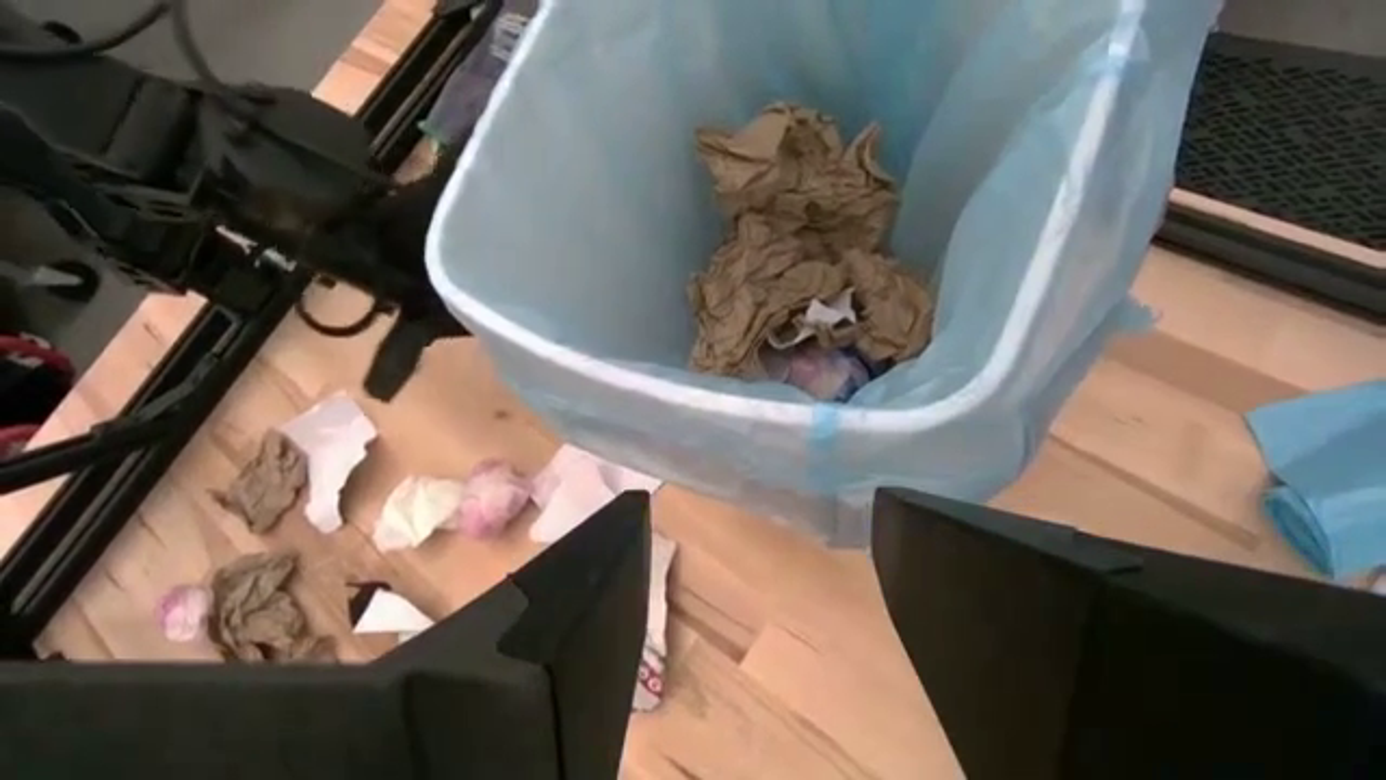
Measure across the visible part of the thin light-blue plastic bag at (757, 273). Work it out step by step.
True size ≈ 20.6 cm
Edges: (432, 273), (1135, 273)
Apparent size = 1135 − 432 = 703 px
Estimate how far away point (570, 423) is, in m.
0.248
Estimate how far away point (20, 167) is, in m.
0.366
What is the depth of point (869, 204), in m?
0.350
